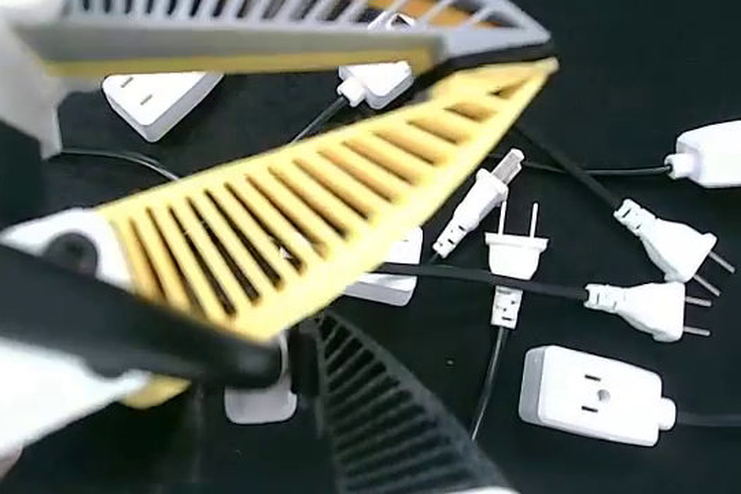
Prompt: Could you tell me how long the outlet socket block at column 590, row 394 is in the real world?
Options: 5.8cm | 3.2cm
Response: 5.8cm

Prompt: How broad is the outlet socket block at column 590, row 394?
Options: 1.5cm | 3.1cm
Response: 3.1cm

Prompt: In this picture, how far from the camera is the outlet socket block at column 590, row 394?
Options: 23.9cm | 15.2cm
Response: 23.9cm

